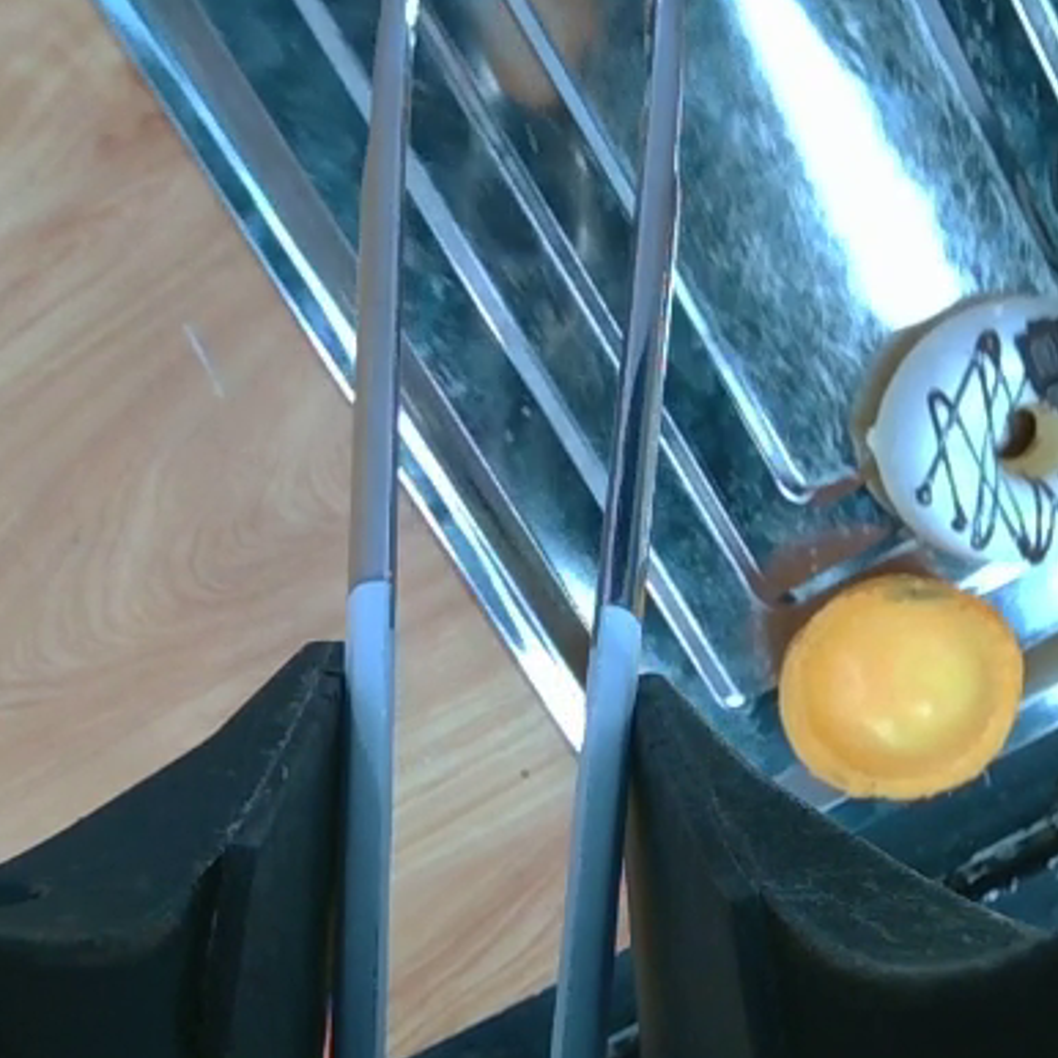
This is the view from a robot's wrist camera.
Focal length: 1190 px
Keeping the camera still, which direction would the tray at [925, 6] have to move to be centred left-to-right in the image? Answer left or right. Left.
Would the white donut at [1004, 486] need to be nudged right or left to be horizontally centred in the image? Left.
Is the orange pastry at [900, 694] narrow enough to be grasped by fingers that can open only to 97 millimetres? Yes.
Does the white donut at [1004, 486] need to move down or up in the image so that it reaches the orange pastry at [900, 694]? Down.
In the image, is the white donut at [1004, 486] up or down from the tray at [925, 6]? Down.
